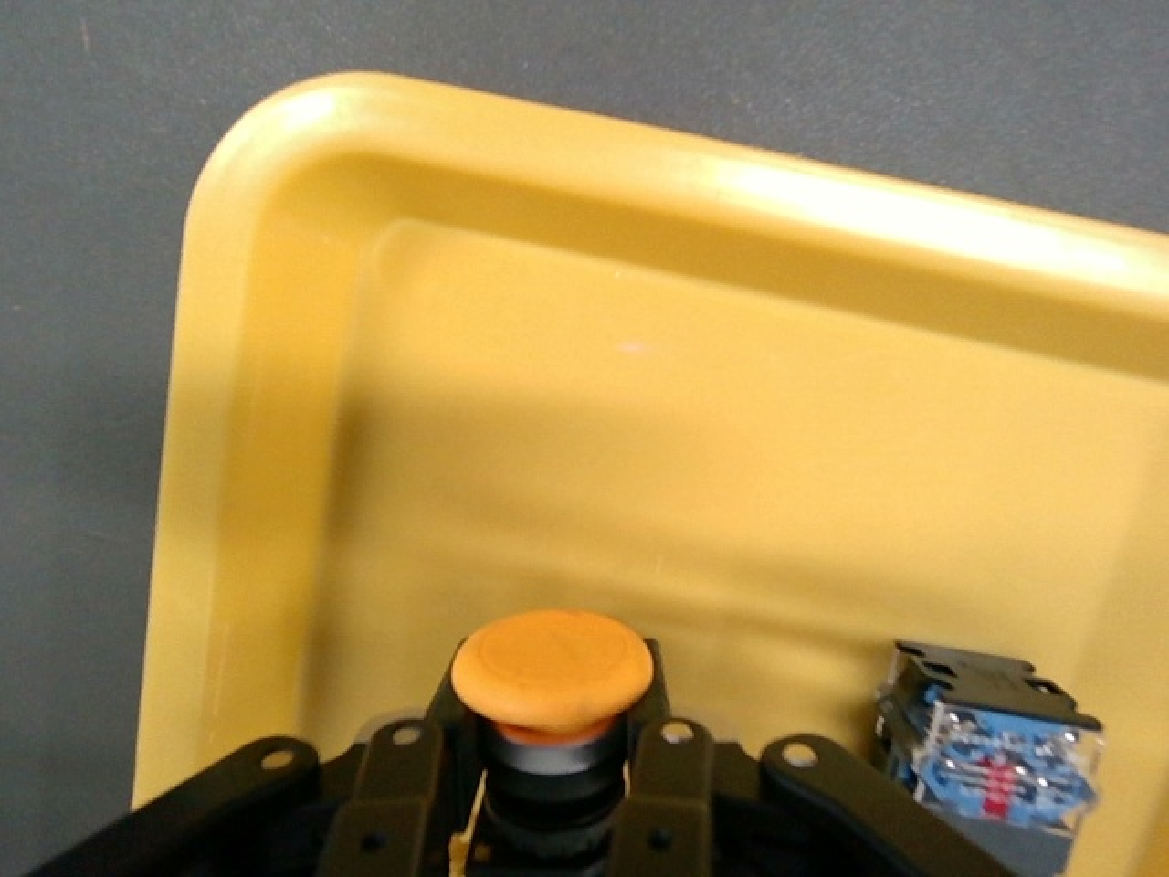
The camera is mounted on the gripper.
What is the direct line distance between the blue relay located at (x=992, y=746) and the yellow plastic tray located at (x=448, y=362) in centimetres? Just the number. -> 14.3
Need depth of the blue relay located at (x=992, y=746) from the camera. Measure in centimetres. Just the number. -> 14.3
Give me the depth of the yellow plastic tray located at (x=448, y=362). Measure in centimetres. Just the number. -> 16.7
